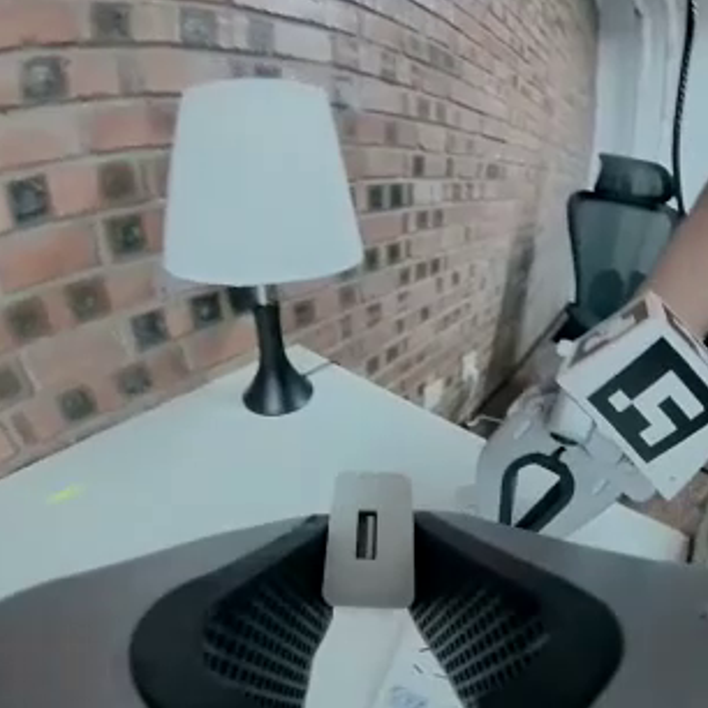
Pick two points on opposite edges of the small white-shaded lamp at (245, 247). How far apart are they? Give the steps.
True span ≈ 18.0 cm
Opposite edges: (165, 247), (359, 247)
Apparent span = 359 − 165 = 194 px
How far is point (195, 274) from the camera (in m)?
0.28
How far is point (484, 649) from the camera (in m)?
0.07
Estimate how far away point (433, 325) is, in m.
0.94
